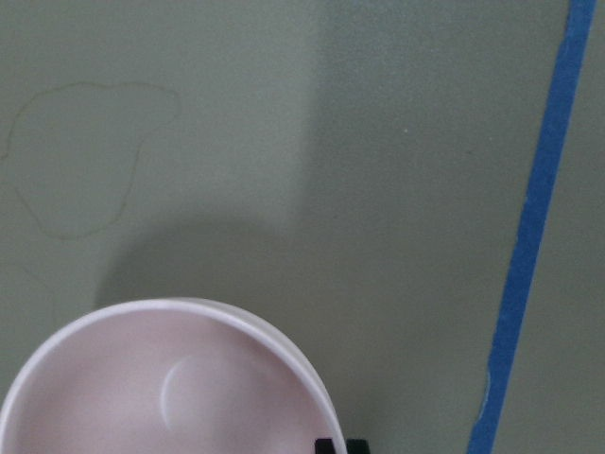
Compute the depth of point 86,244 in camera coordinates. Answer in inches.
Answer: 7.8 in
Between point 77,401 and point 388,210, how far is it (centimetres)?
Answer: 14.5 cm
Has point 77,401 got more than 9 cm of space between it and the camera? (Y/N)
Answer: Y
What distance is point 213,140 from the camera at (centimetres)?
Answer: 18.9 cm
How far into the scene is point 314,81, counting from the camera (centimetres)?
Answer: 18.3 cm
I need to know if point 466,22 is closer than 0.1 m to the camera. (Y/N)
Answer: N
